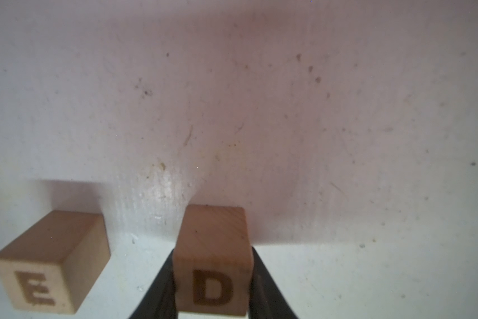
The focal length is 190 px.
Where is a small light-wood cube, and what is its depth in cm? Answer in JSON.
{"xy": [50, 264], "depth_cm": 7.7}
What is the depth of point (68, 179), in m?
0.098
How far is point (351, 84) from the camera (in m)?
0.075
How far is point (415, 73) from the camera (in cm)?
7.2
